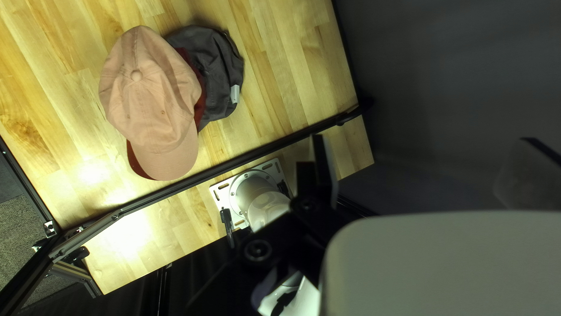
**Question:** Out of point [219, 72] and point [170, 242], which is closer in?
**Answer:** point [219, 72]

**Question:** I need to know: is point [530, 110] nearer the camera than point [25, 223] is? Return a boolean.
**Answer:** true

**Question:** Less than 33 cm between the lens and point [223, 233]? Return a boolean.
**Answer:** false

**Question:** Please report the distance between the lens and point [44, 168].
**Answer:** 61 cm

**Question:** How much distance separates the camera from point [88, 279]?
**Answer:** 67 cm

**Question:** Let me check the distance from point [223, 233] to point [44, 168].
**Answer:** 40 cm

